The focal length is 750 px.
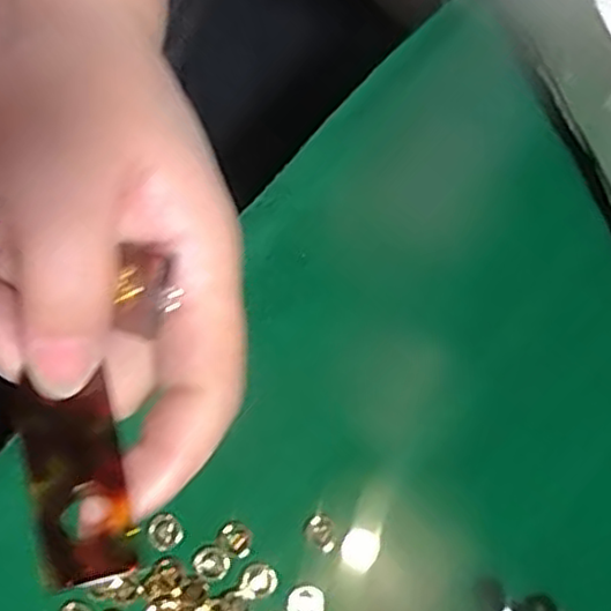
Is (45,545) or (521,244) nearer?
(45,545)

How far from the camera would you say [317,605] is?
27.4 cm

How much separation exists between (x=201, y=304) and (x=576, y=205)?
0.192 m

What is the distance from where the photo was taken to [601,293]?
30.0cm

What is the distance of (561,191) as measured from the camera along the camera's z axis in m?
0.306

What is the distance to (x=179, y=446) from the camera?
171 mm

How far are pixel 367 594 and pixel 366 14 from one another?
984 mm

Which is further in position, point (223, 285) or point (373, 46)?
point (373, 46)

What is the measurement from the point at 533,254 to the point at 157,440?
0.625ft

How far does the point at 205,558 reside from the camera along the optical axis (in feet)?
0.899

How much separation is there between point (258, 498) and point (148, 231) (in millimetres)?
142

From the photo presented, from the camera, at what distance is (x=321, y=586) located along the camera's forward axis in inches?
10.86

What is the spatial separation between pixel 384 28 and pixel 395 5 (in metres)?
0.045

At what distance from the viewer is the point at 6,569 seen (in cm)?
27.1

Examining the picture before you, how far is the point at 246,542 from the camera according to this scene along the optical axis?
0.905 ft

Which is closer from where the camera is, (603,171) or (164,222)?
(164,222)

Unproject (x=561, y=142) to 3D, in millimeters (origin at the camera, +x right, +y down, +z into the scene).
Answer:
(106, -68, 309)

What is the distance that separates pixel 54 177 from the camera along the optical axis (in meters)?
0.156

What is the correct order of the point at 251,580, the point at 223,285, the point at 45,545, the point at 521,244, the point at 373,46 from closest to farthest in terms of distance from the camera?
the point at 45,545 < the point at 223,285 < the point at 251,580 < the point at 521,244 < the point at 373,46

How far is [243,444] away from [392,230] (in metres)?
0.103

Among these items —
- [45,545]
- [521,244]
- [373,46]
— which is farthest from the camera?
[373,46]

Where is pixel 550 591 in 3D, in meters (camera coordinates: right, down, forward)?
(0.090, 0.105, 0.282)

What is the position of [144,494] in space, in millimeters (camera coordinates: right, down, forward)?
(-36, 42, 168)
